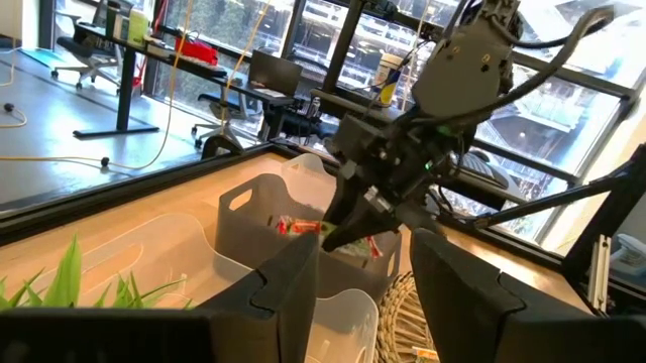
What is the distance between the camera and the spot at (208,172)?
0.572 m from the camera.
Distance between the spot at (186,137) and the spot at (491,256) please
Approximately 3.291 m.
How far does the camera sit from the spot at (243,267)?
Approximately 0.338 m.
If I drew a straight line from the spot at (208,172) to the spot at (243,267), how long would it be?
About 0.284 m, straight-line.
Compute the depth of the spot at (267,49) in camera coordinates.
About 3.525 m.
